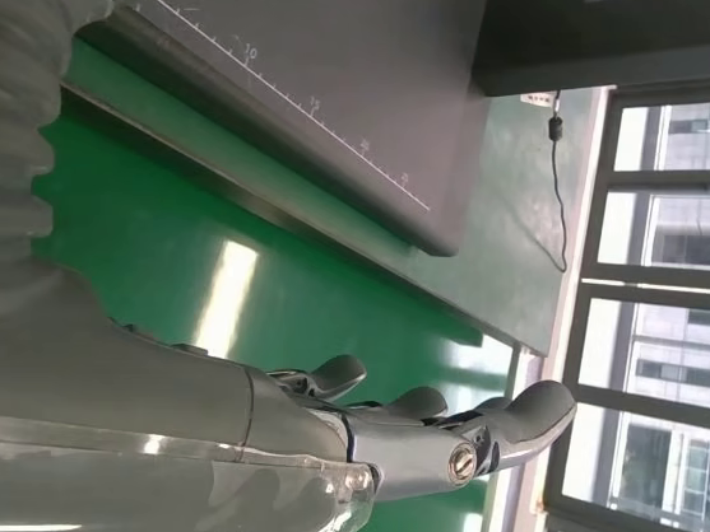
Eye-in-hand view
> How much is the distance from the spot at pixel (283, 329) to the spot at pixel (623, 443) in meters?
Roughly 2.423 metres in a straight line.
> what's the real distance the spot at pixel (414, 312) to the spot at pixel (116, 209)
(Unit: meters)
~0.286 metres
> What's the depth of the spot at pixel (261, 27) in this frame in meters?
0.270 metres or so.
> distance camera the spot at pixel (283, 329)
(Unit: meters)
0.398 metres.
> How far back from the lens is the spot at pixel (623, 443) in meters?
I'd estimate 2.327 metres.
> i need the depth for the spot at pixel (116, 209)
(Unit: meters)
That's 0.305 metres.
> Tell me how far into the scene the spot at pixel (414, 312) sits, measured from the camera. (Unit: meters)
Maybe 0.514 metres.
